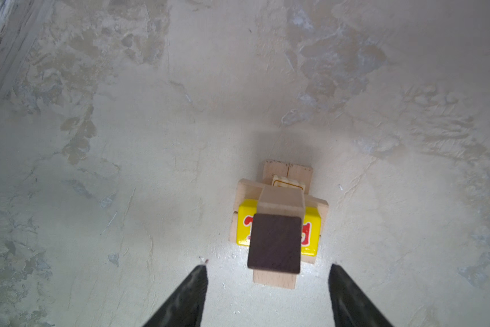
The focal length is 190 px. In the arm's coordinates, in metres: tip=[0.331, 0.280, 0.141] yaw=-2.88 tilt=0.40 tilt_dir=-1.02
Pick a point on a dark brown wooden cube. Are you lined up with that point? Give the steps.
Dark brown wooden cube: at (274, 243)
Where the gripper would land: (268, 266)
Offset right in the picture ≈ 0.002 m
Offset up in the picture ≈ 0.009 m
Picture right, in the arm's axes = (cos(yaw), sin(yaw)) = (cos(-2.88), sin(-2.88)) = (-0.966, -0.259)
Picture up, in the arm's axes = (-sin(yaw), cos(yaw)) = (0.259, -0.966)
Move = offset right * picture right + offset up * picture up = 0.002 * (-0.966, -0.259) + 0.009 * (0.259, -0.966) = (0.000, -0.009) m
Target = tip + move = (0.331, 0.280) + (0.000, -0.009) = (0.331, 0.271) m
Length of the move = sqrt(0.000^2 + (-0.009)^2) = 0.009 m
Lined up (within 0.02 m)? 0.009 < 0.02, so yes
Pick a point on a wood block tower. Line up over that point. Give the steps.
Wood block tower: at (281, 199)
Where the gripper would land: (268, 266)
Offset right in the picture ≈ 0.006 m
Offset up in the picture ≈ 0.029 m
Picture right, in the arm's axes = (cos(yaw), sin(yaw)) = (cos(-2.88), sin(-2.88)) = (-0.966, -0.259)
Picture up, in the arm's axes = (-sin(yaw), cos(yaw)) = (0.259, -0.966)
Move = offset right * picture right + offset up * picture up = 0.006 * (-0.966, -0.259) + 0.029 * (0.259, -0.966) = (0.002, -0.030) m
Target = tip + move = (0.331, 0.280) + (0.002, -0.030) = (0.333, 0.250) m
Length of the move = sqrt(0.002^2 + (-0.030)^2) = 0.030 m
Lined up before moving (within 0.02 m)? 0.030 >= 0.02, so no
